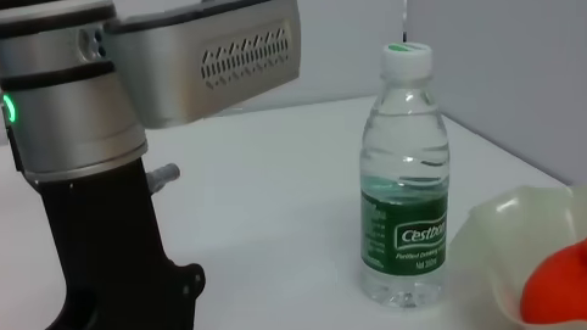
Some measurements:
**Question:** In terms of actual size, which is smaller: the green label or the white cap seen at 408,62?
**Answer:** The white cap

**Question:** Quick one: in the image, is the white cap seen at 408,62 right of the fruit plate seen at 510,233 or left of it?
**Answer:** Left

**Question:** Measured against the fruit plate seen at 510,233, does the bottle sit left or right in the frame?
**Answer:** Left

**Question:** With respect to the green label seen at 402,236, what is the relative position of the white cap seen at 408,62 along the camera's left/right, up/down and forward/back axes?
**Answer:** Right 0.1 cm, up 11.0 cm and back 3.0 cm

